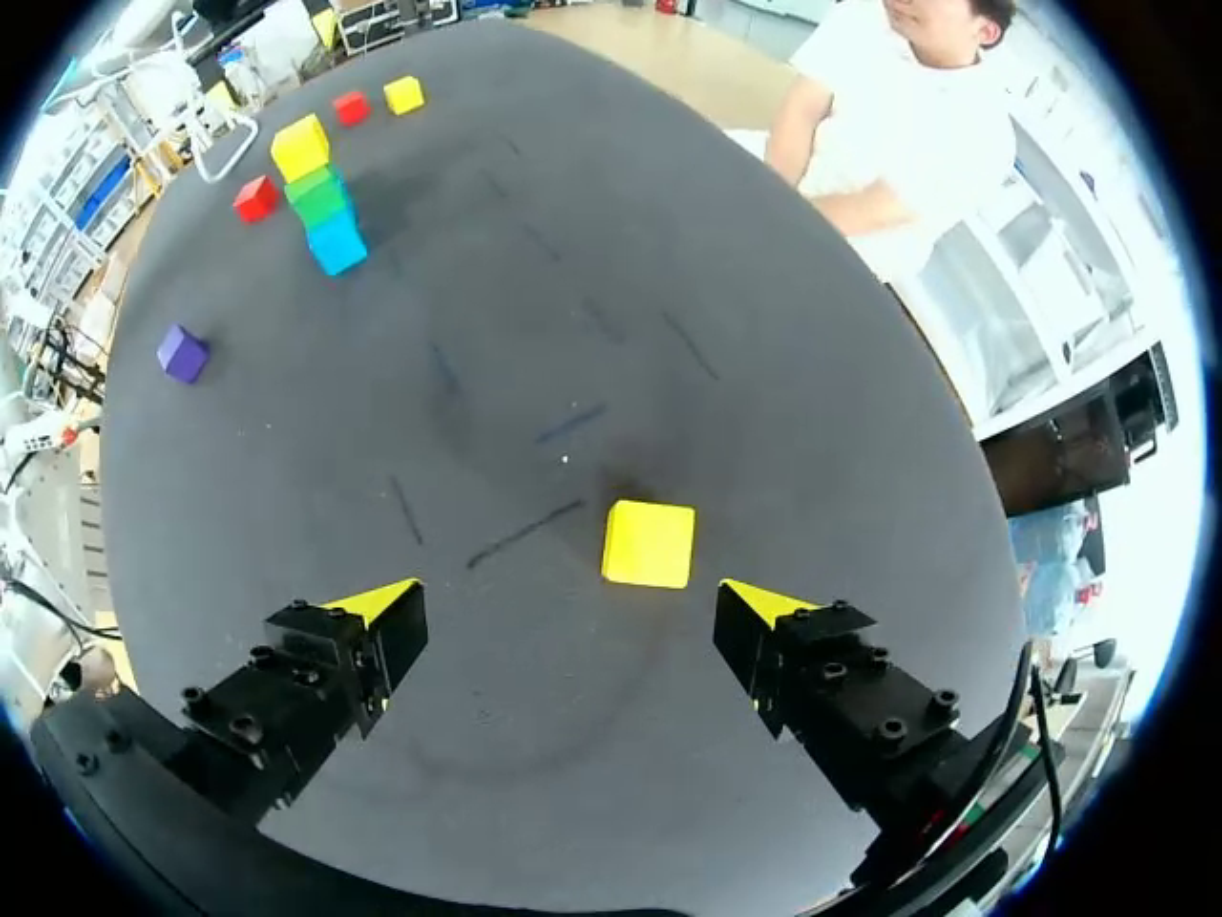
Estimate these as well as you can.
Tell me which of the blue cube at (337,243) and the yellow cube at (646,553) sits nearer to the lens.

It's the yellow cube.

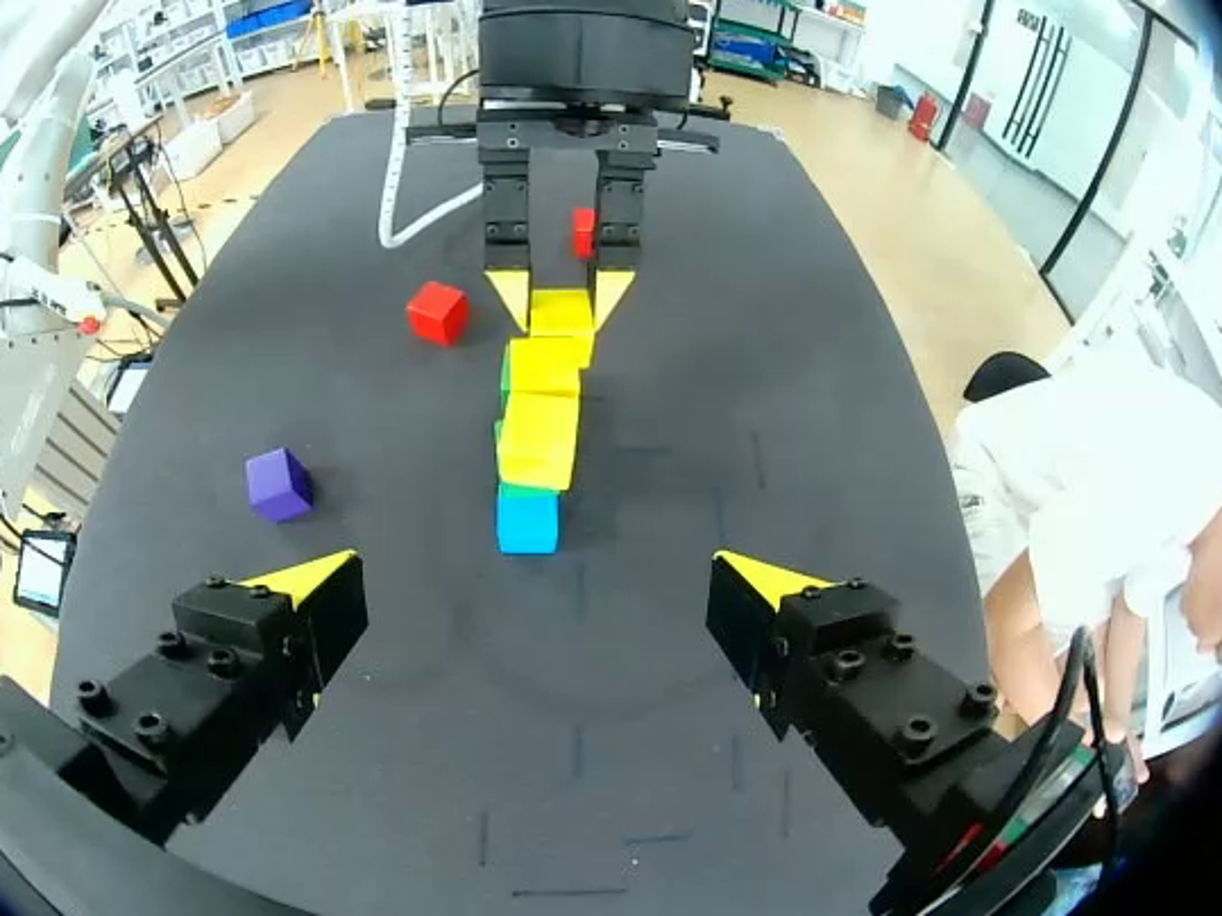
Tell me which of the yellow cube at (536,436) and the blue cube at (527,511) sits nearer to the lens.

It's the yellow cube.

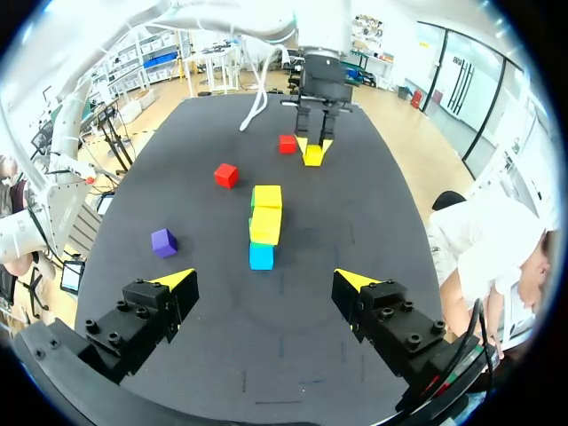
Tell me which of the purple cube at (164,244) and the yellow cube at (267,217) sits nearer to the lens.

It's the yellow cube.

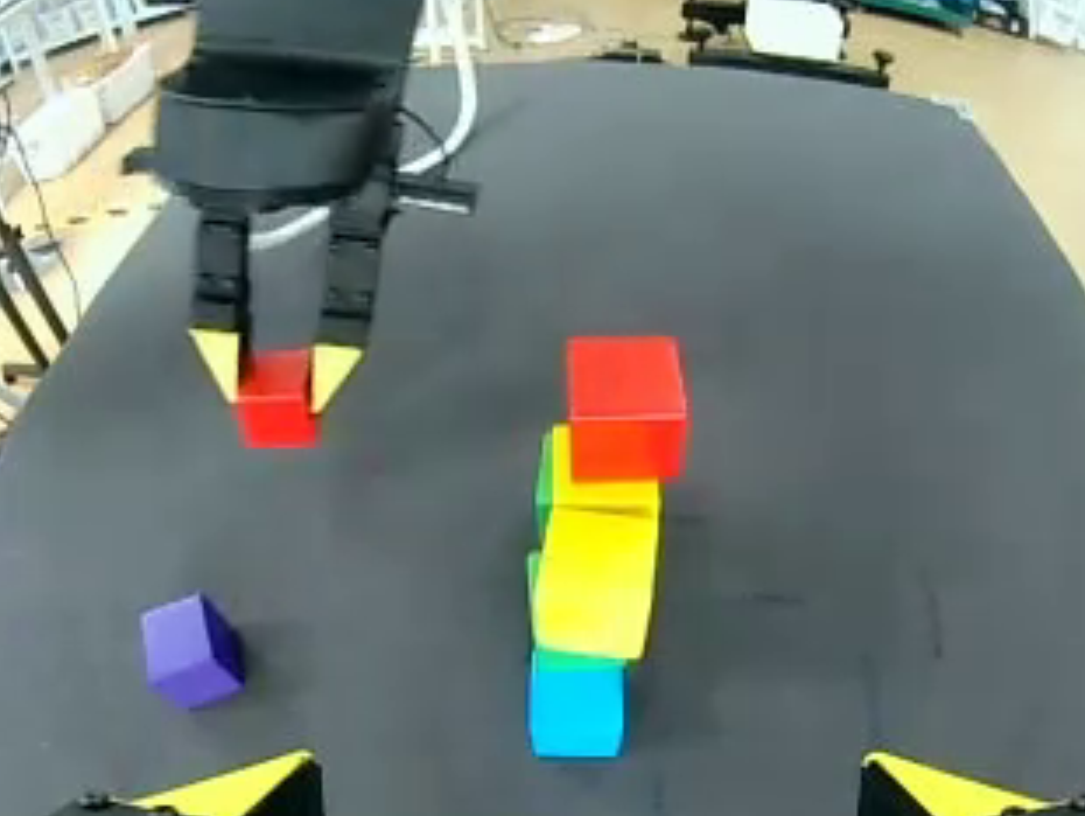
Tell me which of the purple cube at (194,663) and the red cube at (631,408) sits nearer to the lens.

It's the red cube.

